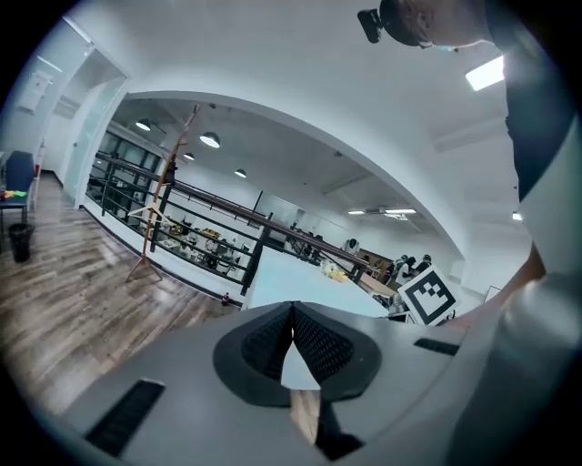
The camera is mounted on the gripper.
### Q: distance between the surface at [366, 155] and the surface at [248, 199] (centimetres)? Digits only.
619.4

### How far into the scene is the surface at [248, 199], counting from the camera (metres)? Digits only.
6.754

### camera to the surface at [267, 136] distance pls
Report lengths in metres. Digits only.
3.971

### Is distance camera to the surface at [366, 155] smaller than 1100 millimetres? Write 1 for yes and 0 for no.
0

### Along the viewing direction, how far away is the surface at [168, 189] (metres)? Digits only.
1.242

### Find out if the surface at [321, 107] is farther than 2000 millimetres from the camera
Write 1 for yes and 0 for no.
0

